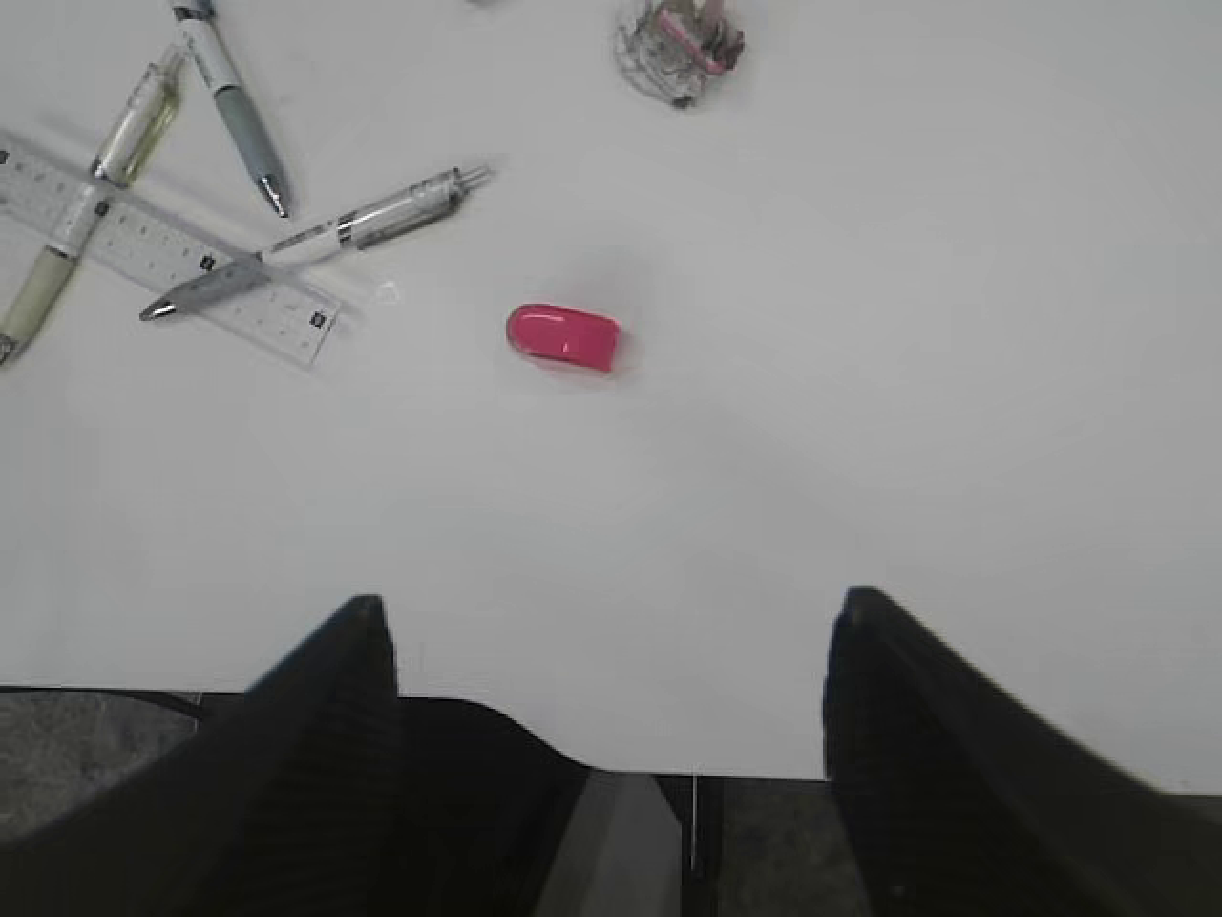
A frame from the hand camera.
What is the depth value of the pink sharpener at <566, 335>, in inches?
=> It's roughly 12.7in from the lens.
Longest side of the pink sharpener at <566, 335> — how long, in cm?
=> Around 4.2cm, longest side.
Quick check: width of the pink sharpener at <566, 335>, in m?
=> Around 0.019m, I'd say.
